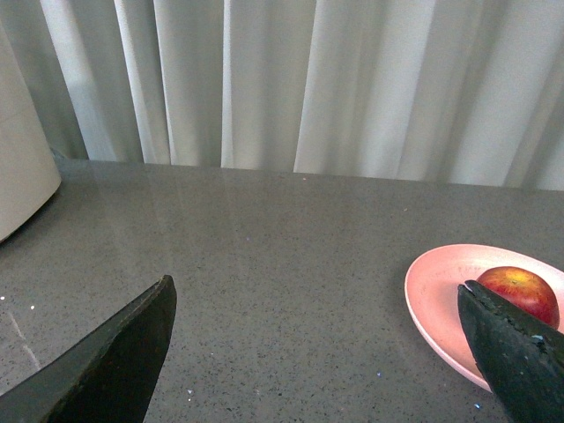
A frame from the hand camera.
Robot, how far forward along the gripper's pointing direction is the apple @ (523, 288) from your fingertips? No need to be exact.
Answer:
18 cm.
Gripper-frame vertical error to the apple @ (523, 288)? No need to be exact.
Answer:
Down by 16 cm.
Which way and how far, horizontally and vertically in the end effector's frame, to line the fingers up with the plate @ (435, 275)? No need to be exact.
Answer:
Right by 19 cm, down by 22 cm.
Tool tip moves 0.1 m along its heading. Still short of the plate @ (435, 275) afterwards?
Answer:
Yes.
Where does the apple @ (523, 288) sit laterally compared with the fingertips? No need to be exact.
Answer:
Right by 23 cm.
